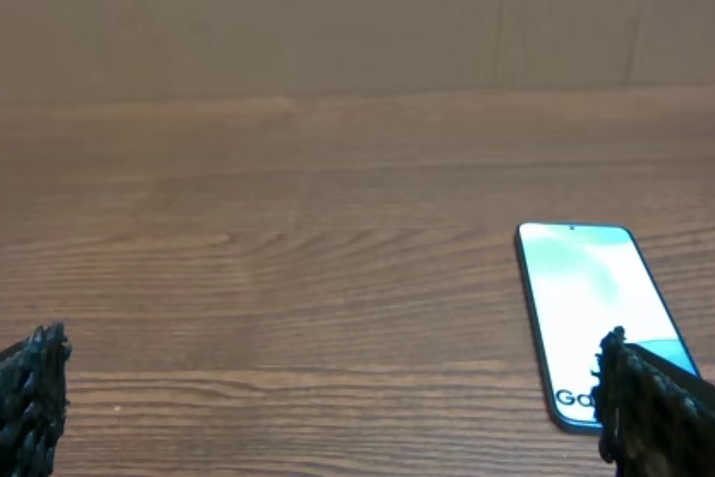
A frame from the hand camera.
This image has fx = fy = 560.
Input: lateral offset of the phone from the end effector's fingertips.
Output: 0.153 metres to the right to line up with the phone.
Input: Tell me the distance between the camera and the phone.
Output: I'd say 0.329 metres.
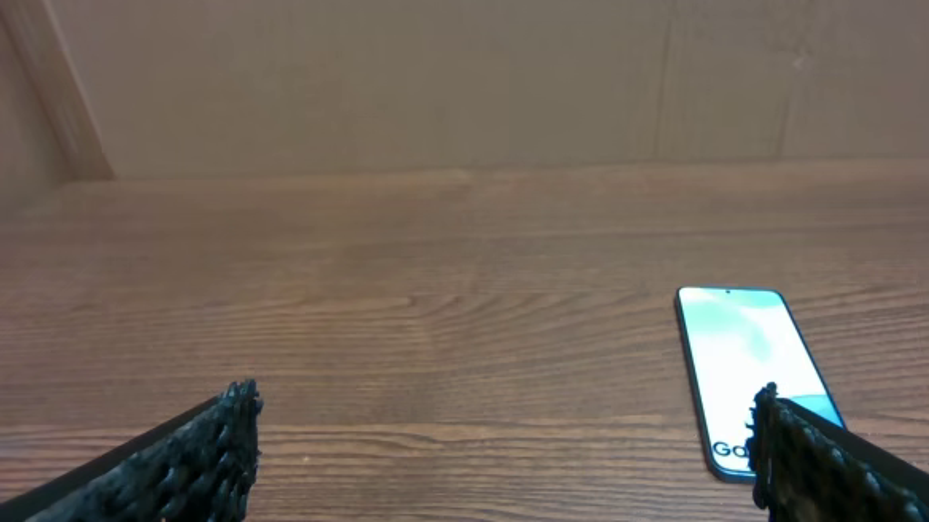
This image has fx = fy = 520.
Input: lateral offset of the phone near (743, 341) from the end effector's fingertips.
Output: 0.154 metres to the right to line up with the phone.
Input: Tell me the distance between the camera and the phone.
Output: I'd say 0.339 metres.
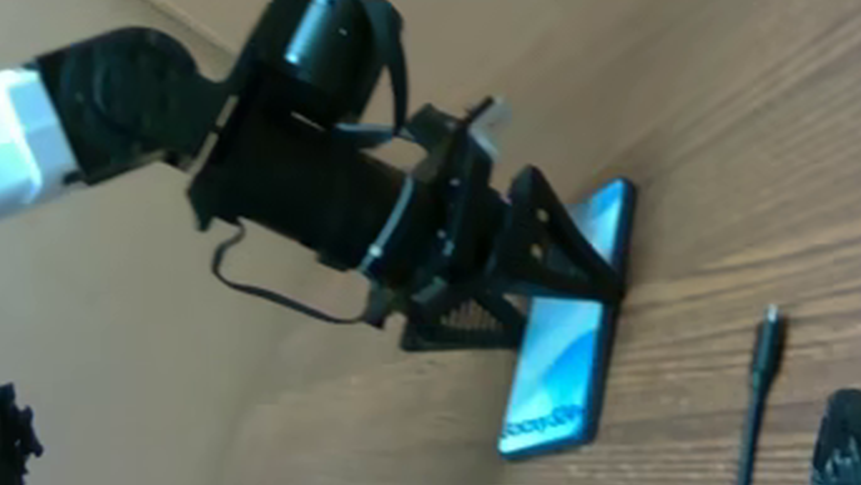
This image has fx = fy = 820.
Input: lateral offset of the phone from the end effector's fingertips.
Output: 0.067 metres to the right to line up with the phone.
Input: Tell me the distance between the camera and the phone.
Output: I'd say 0.414 metres.
